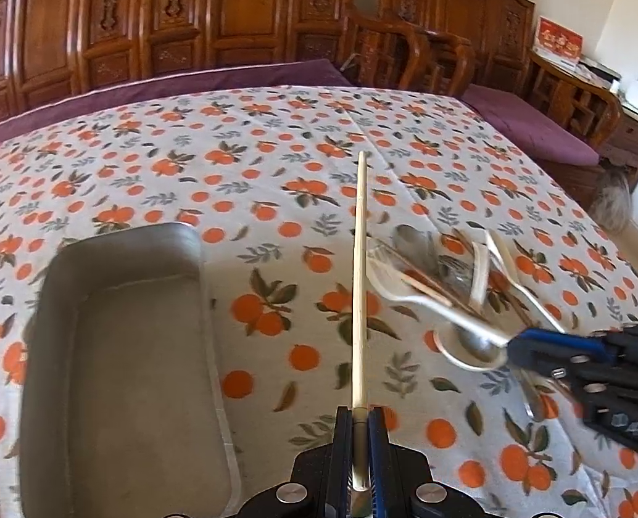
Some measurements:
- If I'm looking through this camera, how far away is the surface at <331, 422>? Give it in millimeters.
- 219mm
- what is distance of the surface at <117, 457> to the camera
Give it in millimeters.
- 187mm
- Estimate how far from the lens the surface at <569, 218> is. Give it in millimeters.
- 444mm
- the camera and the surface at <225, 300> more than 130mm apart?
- yes
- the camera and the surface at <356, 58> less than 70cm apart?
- no
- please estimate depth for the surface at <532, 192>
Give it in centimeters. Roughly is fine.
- 48cm
